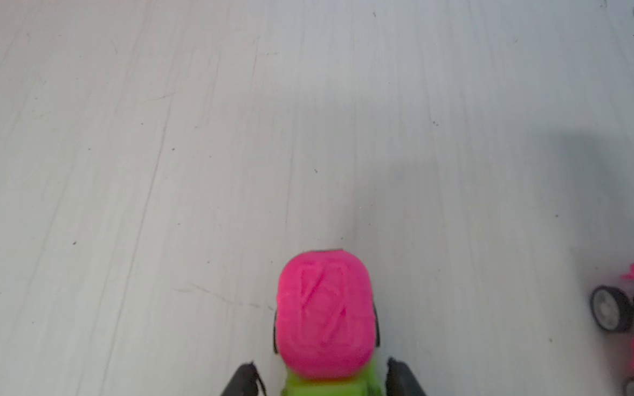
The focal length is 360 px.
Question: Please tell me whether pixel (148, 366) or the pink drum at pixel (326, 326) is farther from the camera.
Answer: Pixel (148, 366).

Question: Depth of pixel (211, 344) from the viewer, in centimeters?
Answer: 12.2 cm.

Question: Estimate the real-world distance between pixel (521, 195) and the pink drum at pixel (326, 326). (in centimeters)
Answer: 9.1 cm.

